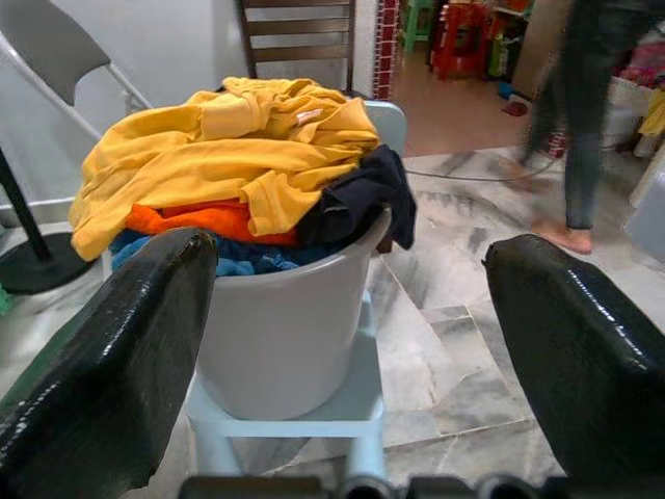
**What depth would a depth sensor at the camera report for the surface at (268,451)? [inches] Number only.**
34.3

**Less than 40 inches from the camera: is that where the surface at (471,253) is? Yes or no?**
no

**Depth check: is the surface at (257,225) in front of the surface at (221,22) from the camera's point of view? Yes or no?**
yes

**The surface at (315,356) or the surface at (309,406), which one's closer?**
surface at (315,356)

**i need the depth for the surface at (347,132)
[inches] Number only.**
19.4

